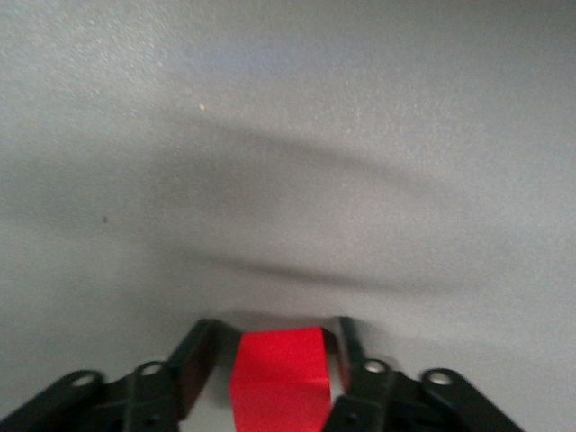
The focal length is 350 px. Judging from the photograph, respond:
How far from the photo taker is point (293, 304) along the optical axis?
15.1 centimetres

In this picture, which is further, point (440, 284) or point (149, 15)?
point (440, 284)

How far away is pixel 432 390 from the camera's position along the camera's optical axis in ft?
0.328

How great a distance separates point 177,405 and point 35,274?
0.087 metres

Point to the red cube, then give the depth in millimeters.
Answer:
[278,378], 123 millimeters

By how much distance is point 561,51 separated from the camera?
134 millimetres

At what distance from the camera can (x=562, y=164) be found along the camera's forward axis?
14.2 cm

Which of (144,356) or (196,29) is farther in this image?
(144,356)

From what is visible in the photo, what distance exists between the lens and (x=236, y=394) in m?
0.122

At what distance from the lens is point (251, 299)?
0.150m

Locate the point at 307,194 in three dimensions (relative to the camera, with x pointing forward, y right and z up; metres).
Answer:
(0.142, 0.007, 0.009)

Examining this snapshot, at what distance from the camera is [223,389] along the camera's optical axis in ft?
0.515

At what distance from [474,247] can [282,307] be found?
0.086m

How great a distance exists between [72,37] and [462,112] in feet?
0.502

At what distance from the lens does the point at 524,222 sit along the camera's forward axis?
5.75 inches

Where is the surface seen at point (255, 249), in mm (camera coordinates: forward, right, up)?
(146, -15, -14)

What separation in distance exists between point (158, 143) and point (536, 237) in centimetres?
16.2
